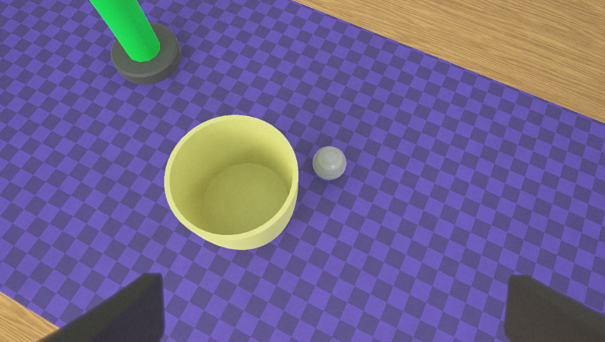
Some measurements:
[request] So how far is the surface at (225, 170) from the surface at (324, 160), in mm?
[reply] 125
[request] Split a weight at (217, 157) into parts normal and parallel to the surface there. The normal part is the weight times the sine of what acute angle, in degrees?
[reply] 6
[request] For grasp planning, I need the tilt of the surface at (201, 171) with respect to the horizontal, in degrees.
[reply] 84
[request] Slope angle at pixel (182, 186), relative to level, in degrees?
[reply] 87
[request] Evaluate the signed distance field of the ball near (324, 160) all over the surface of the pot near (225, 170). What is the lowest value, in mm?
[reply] 30
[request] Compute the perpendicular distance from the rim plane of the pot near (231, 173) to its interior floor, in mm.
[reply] 99
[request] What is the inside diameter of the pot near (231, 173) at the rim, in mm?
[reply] 115
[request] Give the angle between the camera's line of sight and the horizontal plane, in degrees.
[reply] 69
